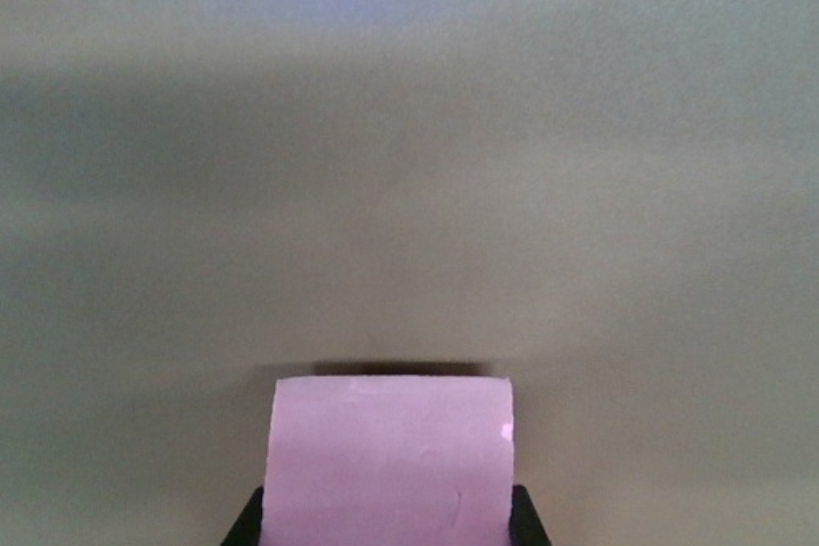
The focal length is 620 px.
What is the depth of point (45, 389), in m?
0.182
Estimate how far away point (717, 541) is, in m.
0.208
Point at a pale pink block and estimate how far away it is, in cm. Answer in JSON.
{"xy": [389, 482], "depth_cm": 13.2}
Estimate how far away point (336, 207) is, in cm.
15.9
